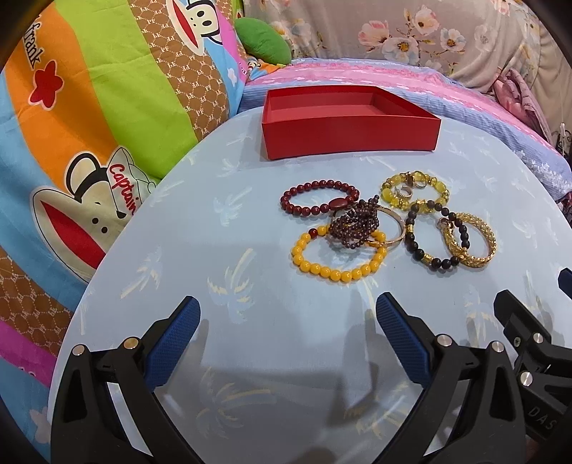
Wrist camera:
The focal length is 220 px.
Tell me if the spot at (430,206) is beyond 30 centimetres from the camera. No.
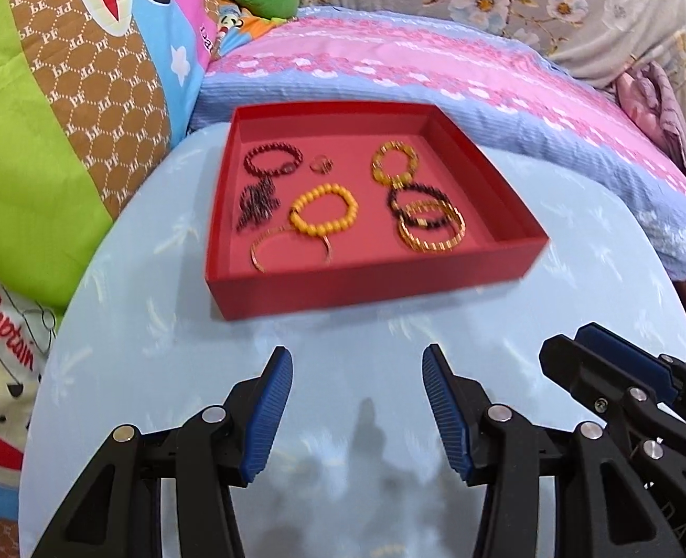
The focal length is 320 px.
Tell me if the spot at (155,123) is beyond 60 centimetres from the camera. No.
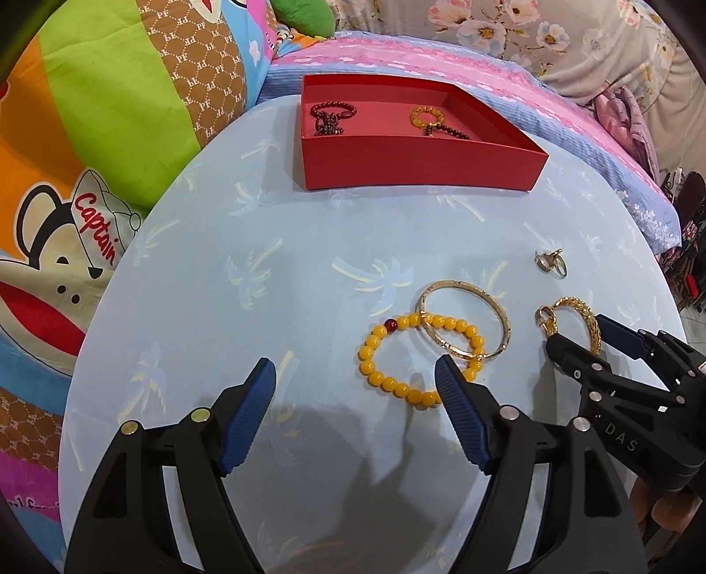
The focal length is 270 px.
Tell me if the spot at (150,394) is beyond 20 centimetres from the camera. No.
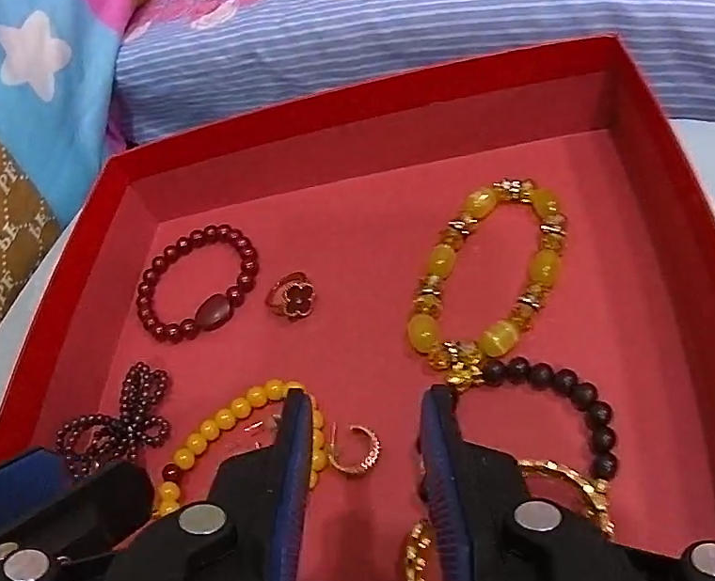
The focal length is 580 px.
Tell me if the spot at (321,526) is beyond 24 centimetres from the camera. No.
